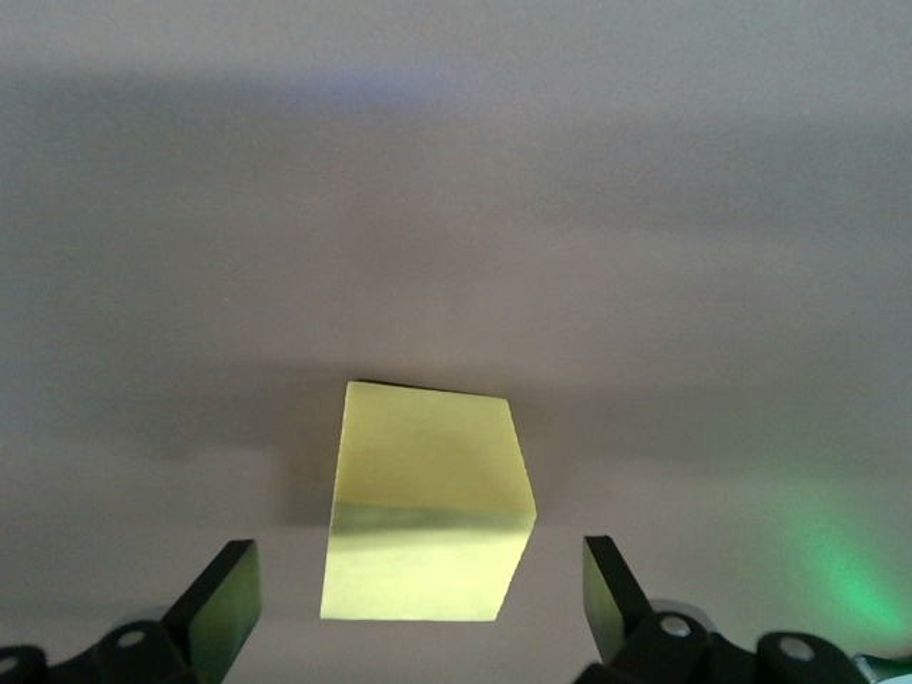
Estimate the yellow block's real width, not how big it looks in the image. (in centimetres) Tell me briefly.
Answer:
The estimated width of the yellow block is 5.6 cm.
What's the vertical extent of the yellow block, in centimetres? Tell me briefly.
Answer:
The yellow block rises 6.7 cm from the table.
